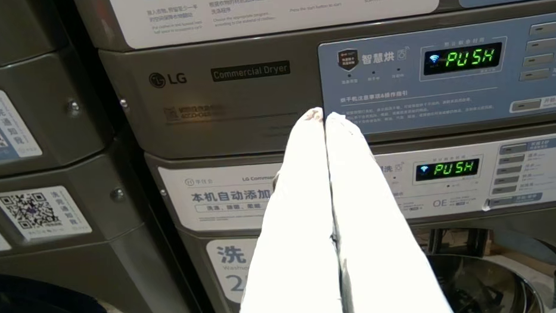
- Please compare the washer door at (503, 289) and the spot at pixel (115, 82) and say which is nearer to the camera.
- The spot at pixel (115, 82), by the look of it.
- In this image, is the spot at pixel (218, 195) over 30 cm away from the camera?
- yes
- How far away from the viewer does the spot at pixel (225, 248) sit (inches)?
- The camera is 21.3 in from the spot at pixel (225, 248).
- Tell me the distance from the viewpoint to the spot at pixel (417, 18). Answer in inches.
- I'd estimate 13.2 in.
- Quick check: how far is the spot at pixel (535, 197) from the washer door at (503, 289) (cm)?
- It comes to 21.0 cm.
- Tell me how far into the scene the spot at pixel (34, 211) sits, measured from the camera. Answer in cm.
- That's 52.0 cm.
